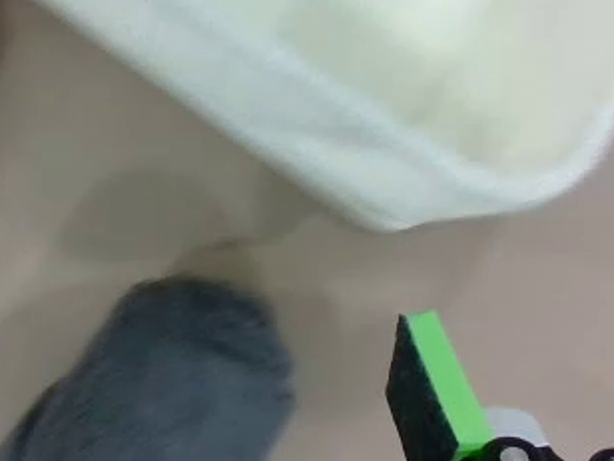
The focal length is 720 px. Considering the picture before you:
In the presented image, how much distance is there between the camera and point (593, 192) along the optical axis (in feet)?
1.05

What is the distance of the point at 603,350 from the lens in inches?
12.75

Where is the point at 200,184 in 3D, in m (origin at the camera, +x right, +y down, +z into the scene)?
(-0.044, -0.019, 0.298)

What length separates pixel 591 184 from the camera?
31.9cm

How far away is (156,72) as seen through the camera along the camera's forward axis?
28.1 cm

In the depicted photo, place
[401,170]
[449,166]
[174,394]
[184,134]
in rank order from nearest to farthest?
[449,166] < [401,170] < [174,394] < [184,134]

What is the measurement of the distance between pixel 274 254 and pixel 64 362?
10.1 cm

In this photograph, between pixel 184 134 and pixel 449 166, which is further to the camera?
pixel 184 134

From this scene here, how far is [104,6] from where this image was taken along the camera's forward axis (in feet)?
0.74

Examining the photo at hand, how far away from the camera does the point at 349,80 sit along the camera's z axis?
30.0cm

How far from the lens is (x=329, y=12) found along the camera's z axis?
0.976ft

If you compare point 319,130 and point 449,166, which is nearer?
point 449,166

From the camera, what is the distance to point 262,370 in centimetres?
24.7

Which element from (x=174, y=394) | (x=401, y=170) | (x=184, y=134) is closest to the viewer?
(x=401, y=170)

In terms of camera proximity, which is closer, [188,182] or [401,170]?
[401,170]

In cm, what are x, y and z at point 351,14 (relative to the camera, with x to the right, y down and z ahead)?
(2.0, -9.1, 29.9)

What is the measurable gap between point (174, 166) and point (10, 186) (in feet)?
0.23

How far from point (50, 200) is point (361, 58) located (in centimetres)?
14.5

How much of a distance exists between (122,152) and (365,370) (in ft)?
0.46

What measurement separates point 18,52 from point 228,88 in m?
0.12

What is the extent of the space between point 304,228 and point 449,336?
0.08 meters

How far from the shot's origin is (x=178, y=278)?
29.9 cm

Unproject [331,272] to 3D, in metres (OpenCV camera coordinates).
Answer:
(0.011, 0.018, 0.307)
